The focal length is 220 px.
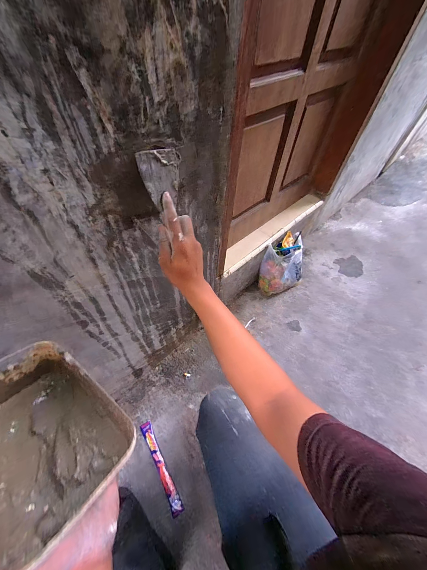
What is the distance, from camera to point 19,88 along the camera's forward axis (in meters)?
0.211

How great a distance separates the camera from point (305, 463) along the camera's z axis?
0.264 m

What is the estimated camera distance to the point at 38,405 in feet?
1.008

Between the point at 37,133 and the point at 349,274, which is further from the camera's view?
the point at 349,274

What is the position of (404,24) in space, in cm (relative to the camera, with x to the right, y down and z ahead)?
(64.2, -87.2, 72.1)

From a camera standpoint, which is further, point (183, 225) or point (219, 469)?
point (219, 469)

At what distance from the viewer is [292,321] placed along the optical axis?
1.094 meters

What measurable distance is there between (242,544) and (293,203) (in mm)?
1215

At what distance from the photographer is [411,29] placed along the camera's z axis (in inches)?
29.41

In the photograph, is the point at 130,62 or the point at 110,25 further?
the point at 130,62

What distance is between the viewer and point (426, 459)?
2.583 feet

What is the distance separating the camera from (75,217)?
323mm

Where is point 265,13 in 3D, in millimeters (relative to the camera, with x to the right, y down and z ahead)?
(107, -561, 445)

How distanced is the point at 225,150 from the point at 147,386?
867 millimetres

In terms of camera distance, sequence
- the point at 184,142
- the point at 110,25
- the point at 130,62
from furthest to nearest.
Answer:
the point at 184,142 > the point at 130,62 > the point at 110,25

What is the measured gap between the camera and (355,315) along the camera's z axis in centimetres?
110.8

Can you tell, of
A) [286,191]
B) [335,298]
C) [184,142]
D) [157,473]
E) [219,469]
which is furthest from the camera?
[335,298]

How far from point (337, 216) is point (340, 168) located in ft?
1.956

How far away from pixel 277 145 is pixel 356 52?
15.48 inches

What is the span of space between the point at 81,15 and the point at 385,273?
5.335ft

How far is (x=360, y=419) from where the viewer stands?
2.793 ft

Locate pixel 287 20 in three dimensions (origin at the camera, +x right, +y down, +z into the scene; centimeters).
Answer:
(16.8, -60.4, 49.2)

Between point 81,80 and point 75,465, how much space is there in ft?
1.450
